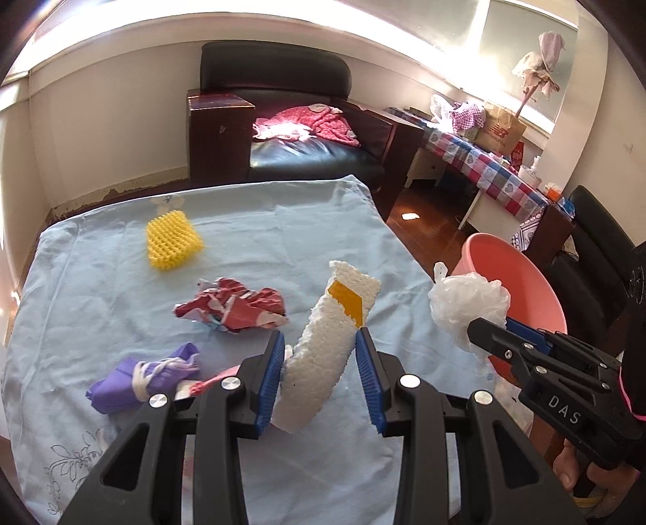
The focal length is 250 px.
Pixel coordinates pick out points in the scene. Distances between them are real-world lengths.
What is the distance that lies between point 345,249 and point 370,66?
1.629m

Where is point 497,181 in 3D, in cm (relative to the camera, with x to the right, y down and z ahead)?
(101.4, -53.6, 108.8)

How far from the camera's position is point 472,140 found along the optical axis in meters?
1.367

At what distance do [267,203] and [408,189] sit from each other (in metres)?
1.667

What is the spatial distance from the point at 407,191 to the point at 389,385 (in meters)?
1.840

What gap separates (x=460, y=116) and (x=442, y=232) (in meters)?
0.886

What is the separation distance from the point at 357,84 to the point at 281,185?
1.489 meters

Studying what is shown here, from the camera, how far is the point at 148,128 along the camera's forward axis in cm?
89.8

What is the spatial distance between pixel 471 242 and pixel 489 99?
2.167 metres

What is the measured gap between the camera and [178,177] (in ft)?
3.973

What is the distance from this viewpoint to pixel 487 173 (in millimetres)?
1128

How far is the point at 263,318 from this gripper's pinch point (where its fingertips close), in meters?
0.075

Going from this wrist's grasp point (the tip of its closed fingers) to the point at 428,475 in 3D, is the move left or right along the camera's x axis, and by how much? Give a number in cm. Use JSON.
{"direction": "right", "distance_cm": 2.5}

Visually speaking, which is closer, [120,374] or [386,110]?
[120,374]

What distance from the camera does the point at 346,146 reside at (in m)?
0.963

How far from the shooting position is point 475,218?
53.13 inches

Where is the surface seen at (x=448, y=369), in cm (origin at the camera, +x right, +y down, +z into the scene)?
(12.4, 9.2, 20.6)

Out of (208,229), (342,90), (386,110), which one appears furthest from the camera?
(386,110)

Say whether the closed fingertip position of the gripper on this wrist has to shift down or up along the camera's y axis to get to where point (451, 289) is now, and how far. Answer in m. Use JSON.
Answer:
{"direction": "up", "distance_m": 0.024}

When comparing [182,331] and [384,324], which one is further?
[384,324]

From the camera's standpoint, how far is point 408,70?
1.278 meters

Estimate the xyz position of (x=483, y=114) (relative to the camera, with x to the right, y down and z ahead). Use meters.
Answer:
(1.137, -1.125, 1.189)

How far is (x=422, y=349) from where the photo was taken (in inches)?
8.63

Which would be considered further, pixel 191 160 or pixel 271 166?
pixel 271 166

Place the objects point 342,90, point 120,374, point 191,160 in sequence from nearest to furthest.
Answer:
point 120,374 < point 191,160 < point 342,90

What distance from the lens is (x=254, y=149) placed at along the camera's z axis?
76.3cm

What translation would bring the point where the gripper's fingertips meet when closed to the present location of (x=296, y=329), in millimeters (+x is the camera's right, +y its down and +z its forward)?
(-21, 13, 84)
